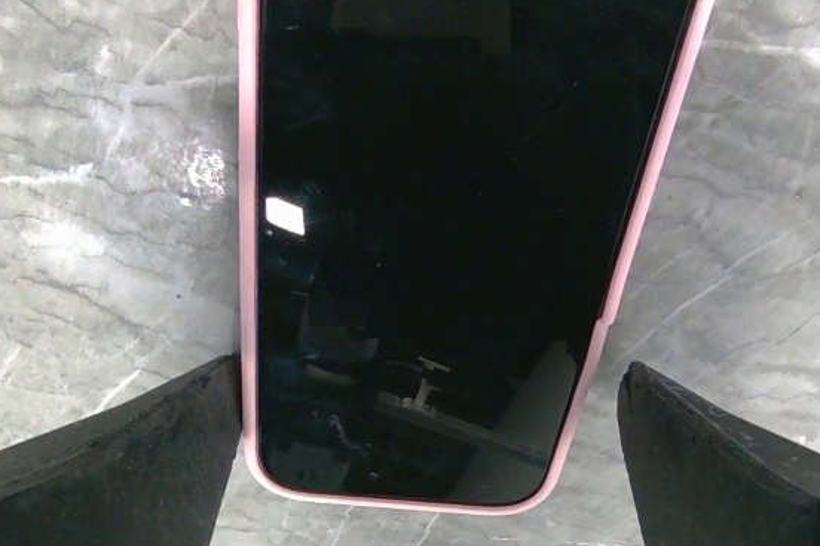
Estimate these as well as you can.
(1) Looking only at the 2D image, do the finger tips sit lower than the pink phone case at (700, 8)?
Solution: Yes.
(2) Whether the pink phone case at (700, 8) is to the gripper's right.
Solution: yes
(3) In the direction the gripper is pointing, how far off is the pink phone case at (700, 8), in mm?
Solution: Something like 27mm.
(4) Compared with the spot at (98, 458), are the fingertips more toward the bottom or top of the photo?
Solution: The fingertips are closer to the top edge than the spot at (98, 458).
